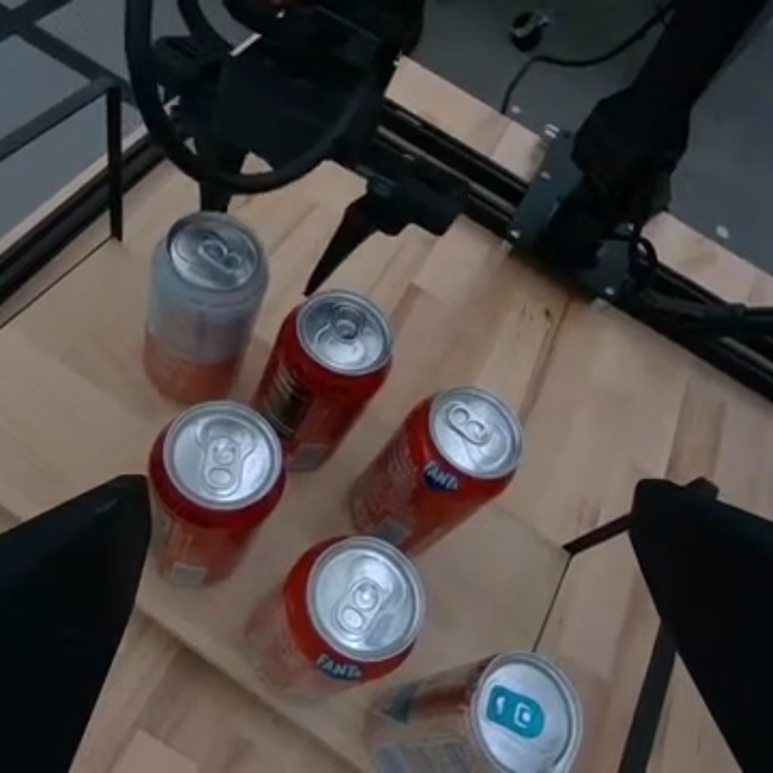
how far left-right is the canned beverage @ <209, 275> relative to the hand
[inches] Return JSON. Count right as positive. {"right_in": -3.1}
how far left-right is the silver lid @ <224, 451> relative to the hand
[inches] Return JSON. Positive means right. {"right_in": -2.4}
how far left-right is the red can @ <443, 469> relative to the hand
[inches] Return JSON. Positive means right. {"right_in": 1.8}
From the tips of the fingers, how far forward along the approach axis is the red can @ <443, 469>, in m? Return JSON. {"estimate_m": 0.228}
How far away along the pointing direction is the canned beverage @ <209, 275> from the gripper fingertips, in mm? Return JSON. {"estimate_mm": 277}
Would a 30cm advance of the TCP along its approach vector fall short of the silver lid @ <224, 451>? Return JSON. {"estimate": false}
